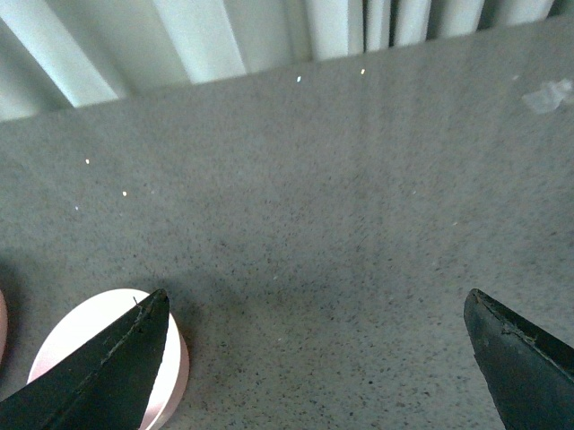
Is the pink plate at pixel (x=86, y=320) positioned less than 100 mm from the arm's fingertips? Answer: no
